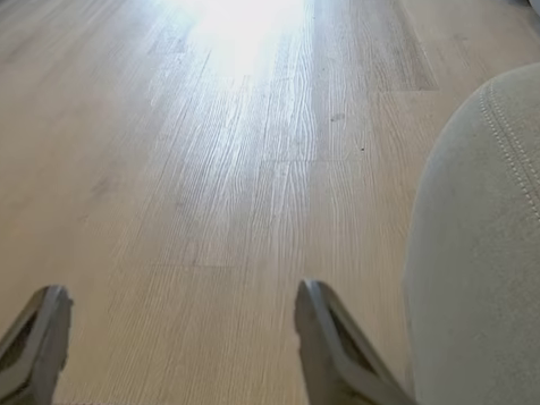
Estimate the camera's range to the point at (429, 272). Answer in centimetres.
49.6 cm
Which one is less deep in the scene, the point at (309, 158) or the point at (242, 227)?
the point at (242, 227)
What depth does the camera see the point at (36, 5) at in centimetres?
199.0 cm
